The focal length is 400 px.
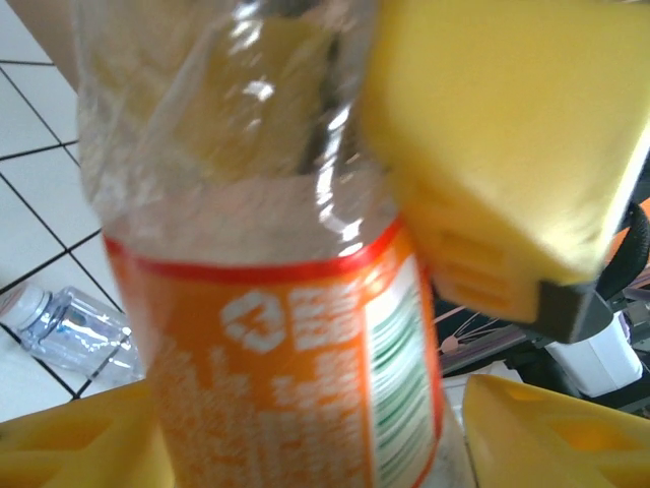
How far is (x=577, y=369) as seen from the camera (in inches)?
12.94

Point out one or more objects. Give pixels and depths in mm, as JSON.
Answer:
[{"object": "orange label", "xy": [284, 376], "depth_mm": 44}]

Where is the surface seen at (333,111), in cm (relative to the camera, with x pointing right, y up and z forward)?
(0.1, 1.3, 3.9)

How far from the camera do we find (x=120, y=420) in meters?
0.068

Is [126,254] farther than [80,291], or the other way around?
[80,291]

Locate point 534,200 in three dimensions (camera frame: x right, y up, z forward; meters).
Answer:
(0.023, 0.005, 0.043)

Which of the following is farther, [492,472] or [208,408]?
[492,472]

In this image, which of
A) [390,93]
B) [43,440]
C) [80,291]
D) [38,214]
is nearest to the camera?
[390,93]

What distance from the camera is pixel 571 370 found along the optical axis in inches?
13.02

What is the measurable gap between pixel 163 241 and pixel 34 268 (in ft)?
1.254

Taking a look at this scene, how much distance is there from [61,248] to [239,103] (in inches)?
16.46

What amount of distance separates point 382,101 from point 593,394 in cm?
42.7

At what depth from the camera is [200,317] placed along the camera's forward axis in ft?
0.145

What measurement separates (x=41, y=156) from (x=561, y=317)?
49.4cm

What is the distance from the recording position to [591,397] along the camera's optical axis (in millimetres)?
366

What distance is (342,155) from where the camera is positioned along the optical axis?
4.1cm

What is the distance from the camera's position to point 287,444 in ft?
0.160

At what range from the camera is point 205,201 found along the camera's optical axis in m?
0.042
